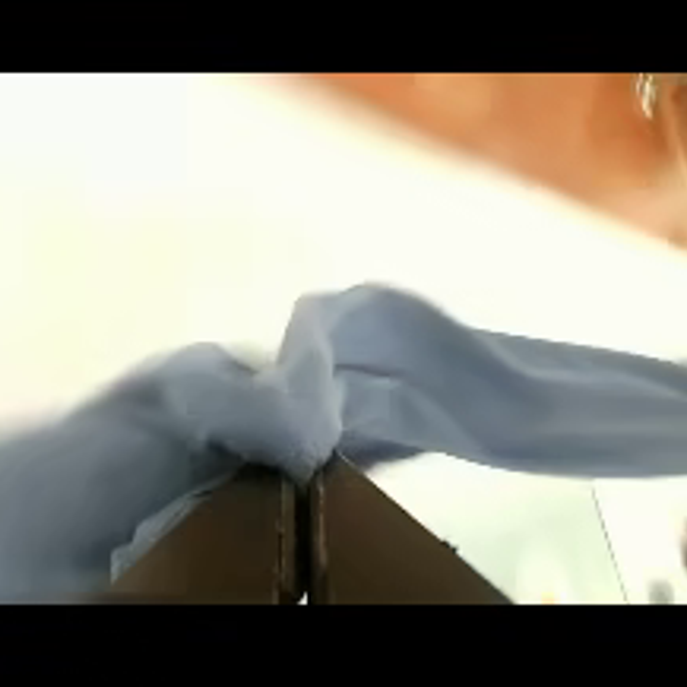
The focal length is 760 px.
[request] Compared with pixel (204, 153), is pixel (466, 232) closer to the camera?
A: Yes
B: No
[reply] B: No
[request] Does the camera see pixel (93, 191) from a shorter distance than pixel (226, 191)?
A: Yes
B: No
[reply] A: Yes
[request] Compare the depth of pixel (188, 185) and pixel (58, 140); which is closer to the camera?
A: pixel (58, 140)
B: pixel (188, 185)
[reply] A: pixel (58, 140)
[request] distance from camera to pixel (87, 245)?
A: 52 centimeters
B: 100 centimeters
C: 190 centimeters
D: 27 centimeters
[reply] A: 52 centimeters
